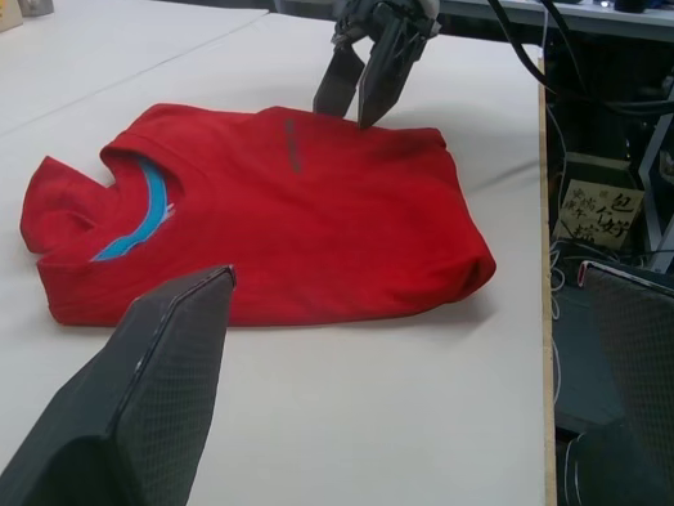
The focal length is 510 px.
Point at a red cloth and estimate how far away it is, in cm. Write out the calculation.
Location: (342, 223)
Opposite edges: (22, 215), (468, 215)
Apparent span = 468 - 22 = 446 px
True span ~ 23.7 cm
Depth = focal length * true span / apparent span = 510 * 23.7 / 446 = 27.1 cm
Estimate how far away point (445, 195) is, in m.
0.29
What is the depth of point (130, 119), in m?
0.41
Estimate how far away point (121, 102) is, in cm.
44.9
